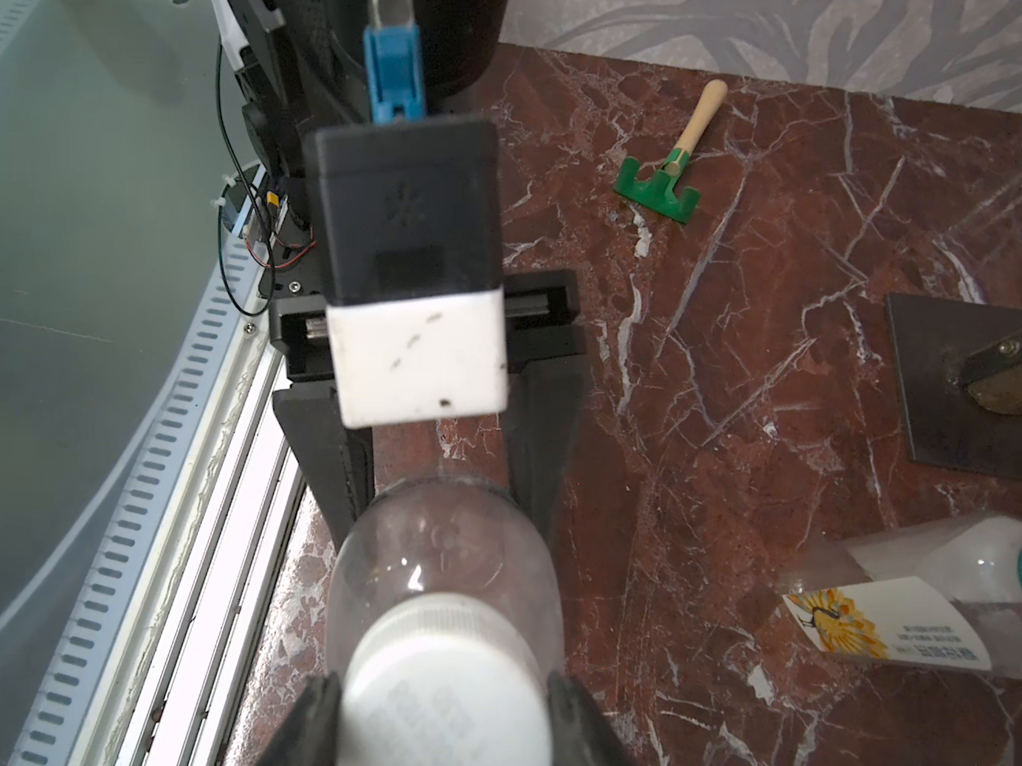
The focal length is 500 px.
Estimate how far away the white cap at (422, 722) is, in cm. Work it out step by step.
True span ≈ 3.6 cm
Opposite edges: (340, 722), (548, 722)
Span in pixels = 548 − 340 = 208 px
Depth = focal length × true span ÷ span in pixels = 500 × 3.6 ÷ 208 = 8.7 cm
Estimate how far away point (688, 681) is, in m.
0.333
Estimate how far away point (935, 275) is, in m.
0.433
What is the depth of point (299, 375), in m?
0.172
